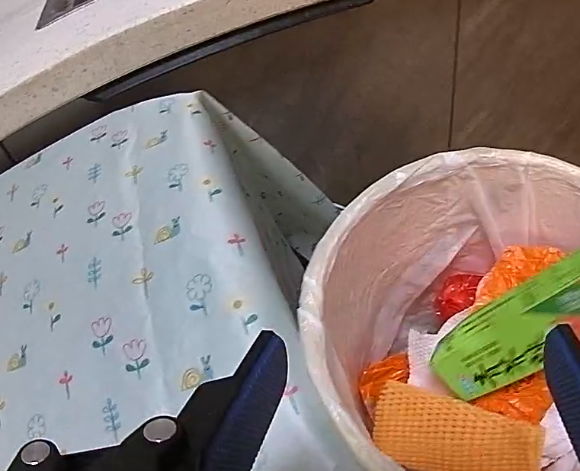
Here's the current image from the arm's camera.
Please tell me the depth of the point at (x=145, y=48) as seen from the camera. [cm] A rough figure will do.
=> 37 cm.
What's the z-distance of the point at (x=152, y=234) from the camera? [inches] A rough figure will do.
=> 12 in.
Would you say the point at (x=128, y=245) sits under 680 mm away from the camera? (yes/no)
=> Yes.
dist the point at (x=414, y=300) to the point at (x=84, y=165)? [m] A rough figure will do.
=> 0.30 m.
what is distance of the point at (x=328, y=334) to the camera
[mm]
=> 251 mm.
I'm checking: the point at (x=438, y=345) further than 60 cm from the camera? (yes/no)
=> No.
